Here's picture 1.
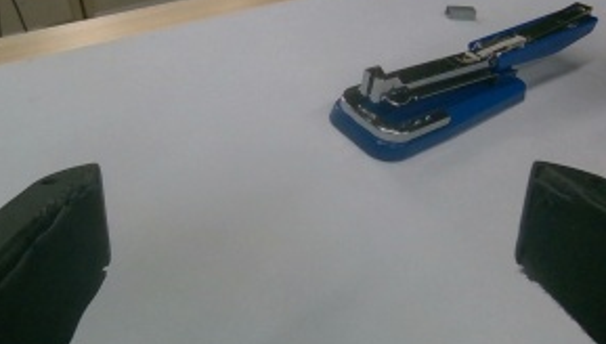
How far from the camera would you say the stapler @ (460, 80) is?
0.281 m.
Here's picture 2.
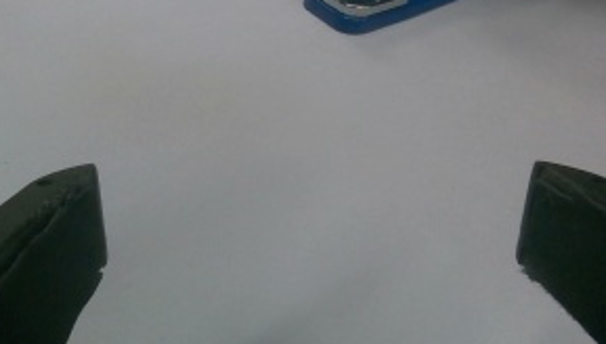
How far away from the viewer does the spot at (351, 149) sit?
0.216 m.
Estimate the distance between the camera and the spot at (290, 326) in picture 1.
0.178 m.
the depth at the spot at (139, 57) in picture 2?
0.255 m.
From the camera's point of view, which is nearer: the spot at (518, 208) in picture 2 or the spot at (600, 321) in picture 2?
The spot at (600, 321) in picture 2.
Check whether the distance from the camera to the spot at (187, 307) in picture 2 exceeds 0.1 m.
Yes.
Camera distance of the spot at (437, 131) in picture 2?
0.231 m.
